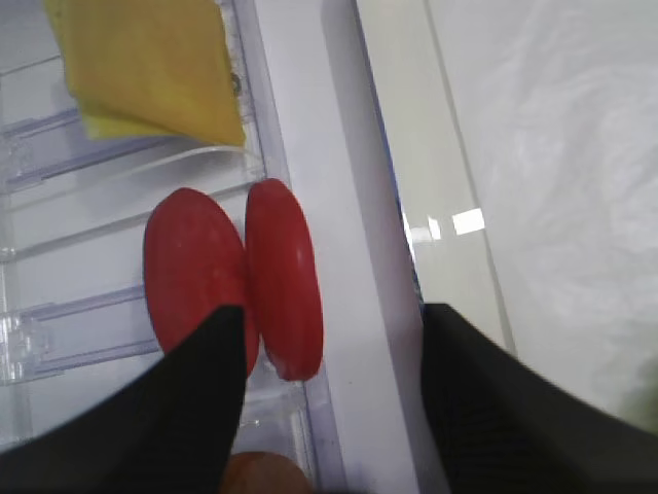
<question>Which horizontal and vertical shift centers the end effector on the tray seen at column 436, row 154, in centimetres?</question>
<answer>Right: 5.0 centimeters, up: 1.4 centimeters.</answer>
<question>From the wrist camera, does the tomato slices show up left or right of the gripper?</question>
<answer>Left.</answer>
<question>Would the gripper still be short of the tray after advancing 5.2 centimeters in the direction it points? (yes/no)</question>
<answer>Yes.</answer>
<question>What's the depth of the tomato slices in this frame, in centimetres?</question>
<answer>18.2 centimeters.</answer>
